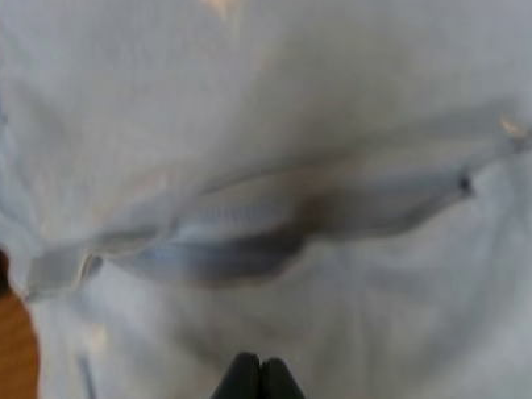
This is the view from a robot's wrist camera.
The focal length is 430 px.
Compute the distance between the fingertips and the fabric near (253,187). Answer in cm. Round it.

roughly 8 centimetres

